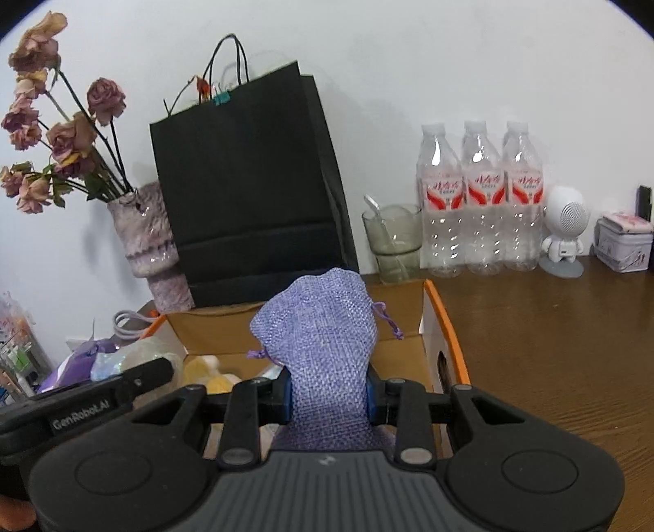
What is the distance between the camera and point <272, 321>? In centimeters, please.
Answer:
14.3 centimeters
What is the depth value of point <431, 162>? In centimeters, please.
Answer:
35.7 centimeters
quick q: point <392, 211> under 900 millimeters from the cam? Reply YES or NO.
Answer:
YES
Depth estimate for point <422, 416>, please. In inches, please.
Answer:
2.9 inches
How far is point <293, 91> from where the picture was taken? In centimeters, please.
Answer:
28.1 centimeters
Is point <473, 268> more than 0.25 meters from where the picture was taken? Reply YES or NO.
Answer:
YES
